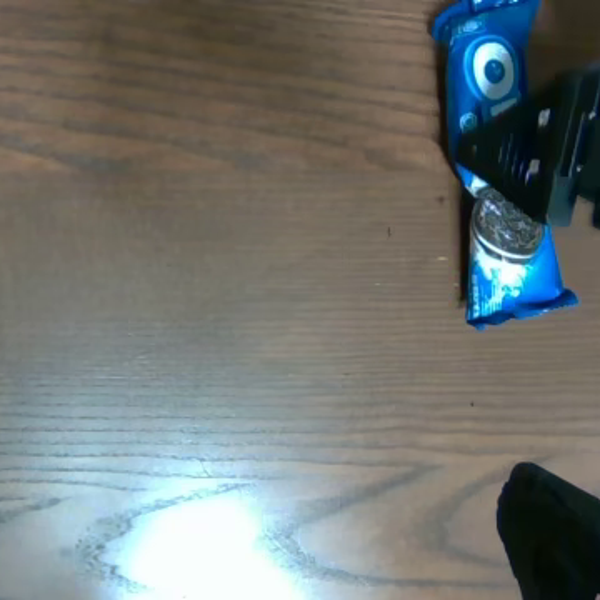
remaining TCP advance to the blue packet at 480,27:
10 inches.
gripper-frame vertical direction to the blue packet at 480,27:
Up.
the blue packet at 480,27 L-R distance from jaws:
Right: 5 inches.
